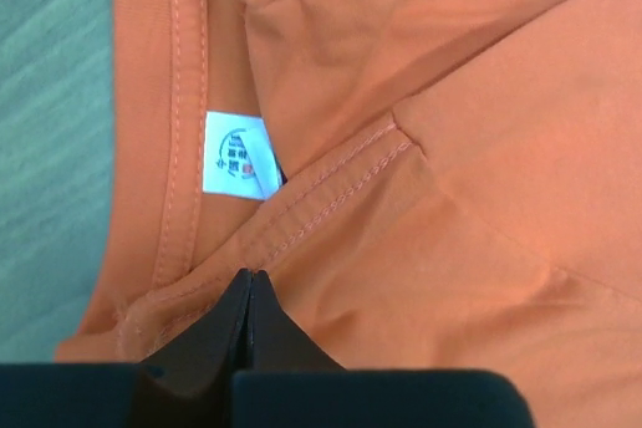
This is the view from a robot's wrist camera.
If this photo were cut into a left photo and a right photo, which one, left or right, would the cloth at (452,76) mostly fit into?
right
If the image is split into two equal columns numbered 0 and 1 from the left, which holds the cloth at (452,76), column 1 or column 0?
column 1
